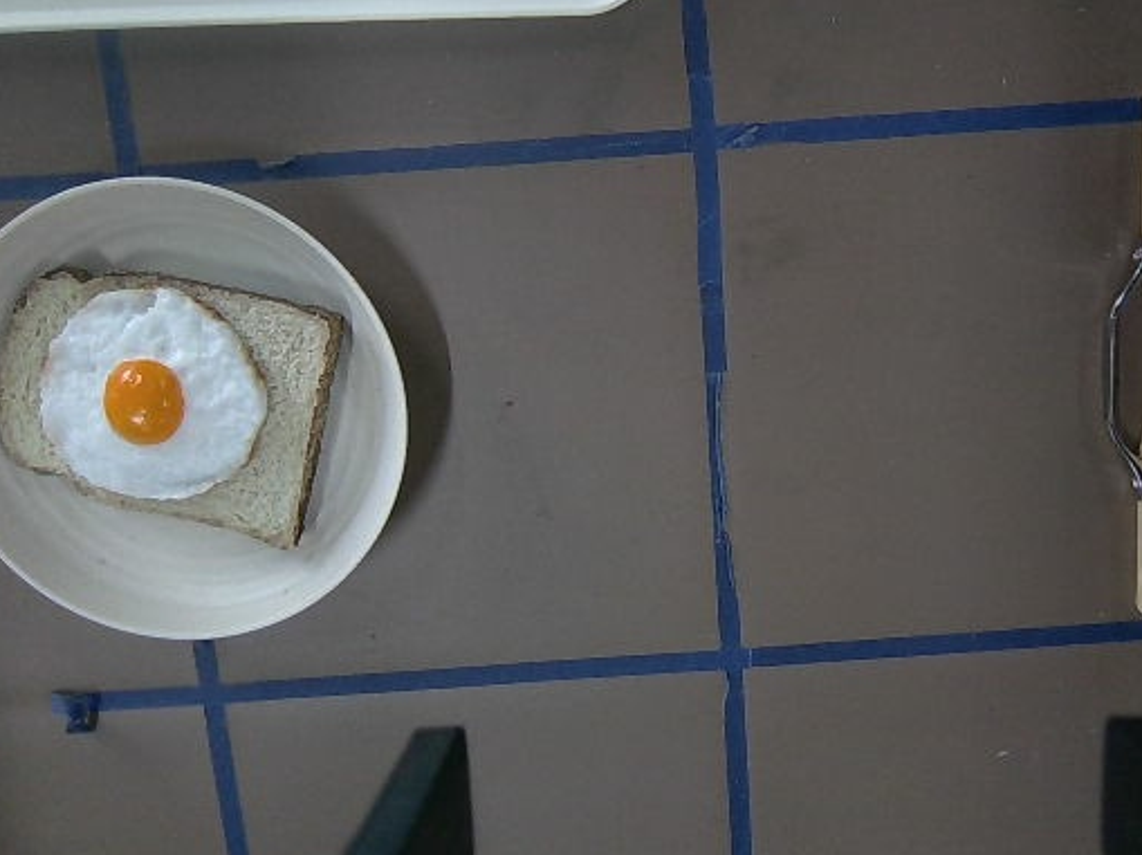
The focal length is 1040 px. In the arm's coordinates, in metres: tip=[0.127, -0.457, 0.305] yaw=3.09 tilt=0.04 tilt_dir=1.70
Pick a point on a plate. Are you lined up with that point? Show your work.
Plate: at (142, 573)
Spot straight below the gripper: (727, 412)
Error right in the picture ≈ -0.263 m
Error up in the picture ≈ -0.068 m
Picture right, in the arm's axes = (cos(yaw), sin(yaw)) = (cos(3.09), sin(3.09)) = (-0.999, 0.052)
Picture up, in the arm's axes = (-sin(yaw), cos(yaw)) = (-0.052, -0.999)
Move = error right × picture right + error up × picture up = -0.263 × (-0.999, 0.052) + (-0.068) × (-0.052, -0.999) = (0.266, 0.054) m
New position = tip + move = (0.127, -0.457) + (0.266, 0.054) = (0.393, -0.403) m
Distance to move = √(0.266² + 0.054²) = 0.271 m
Lined up (within 0.02 m)? 0.271 ≥ 0.02, so no
